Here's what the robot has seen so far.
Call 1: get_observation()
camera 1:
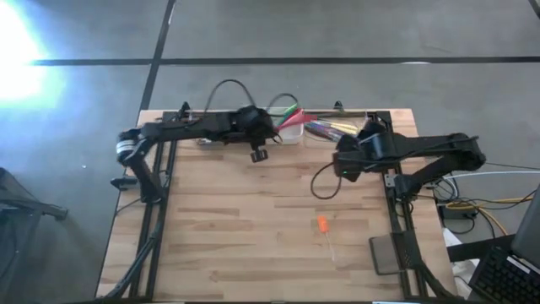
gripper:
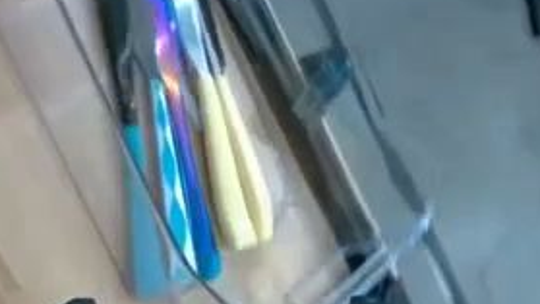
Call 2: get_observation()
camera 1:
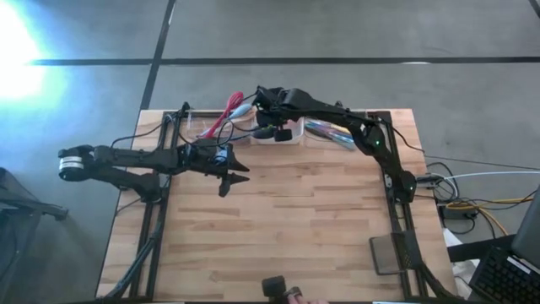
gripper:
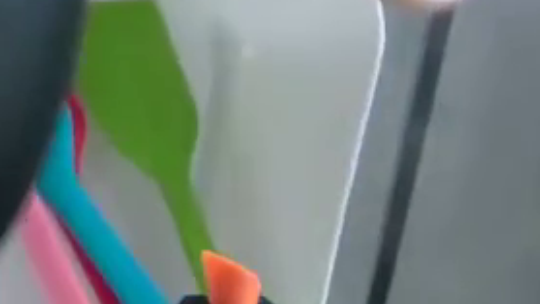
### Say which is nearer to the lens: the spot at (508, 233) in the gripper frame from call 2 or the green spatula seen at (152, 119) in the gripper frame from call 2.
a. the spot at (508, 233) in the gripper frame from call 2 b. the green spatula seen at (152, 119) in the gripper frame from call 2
b

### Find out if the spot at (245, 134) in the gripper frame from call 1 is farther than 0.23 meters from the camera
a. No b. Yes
b

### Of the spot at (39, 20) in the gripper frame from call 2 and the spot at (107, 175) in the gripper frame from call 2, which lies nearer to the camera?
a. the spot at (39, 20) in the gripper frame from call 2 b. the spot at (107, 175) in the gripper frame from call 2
a

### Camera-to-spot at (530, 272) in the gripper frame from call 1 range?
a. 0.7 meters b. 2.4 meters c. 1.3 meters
b

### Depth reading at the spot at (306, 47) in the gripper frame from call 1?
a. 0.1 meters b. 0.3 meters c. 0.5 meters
c

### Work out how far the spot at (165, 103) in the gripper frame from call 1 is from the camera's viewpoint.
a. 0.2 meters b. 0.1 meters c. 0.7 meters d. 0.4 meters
d

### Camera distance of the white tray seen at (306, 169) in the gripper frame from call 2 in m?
0.2 meters

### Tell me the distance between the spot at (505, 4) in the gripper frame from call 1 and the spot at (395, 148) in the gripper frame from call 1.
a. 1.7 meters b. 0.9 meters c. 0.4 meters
b

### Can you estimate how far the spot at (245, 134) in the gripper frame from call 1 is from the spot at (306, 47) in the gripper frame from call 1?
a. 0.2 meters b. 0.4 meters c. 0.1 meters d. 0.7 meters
c

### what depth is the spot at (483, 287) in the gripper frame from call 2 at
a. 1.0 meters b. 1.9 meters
b

